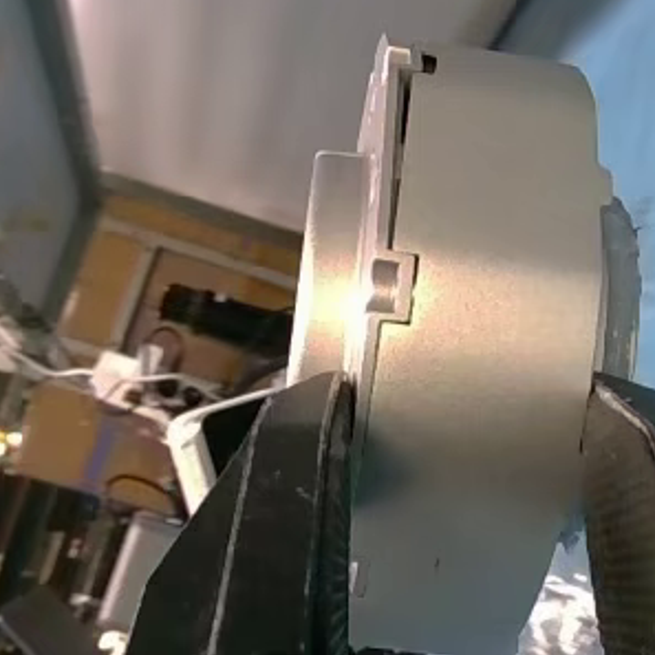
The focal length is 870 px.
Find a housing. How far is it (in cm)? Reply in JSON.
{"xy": [488, 256], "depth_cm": 9.7}
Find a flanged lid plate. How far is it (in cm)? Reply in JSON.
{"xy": [342, 278], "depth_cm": 10.3}
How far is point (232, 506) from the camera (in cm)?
7.4
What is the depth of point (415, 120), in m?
0.103
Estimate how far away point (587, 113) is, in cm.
10.7
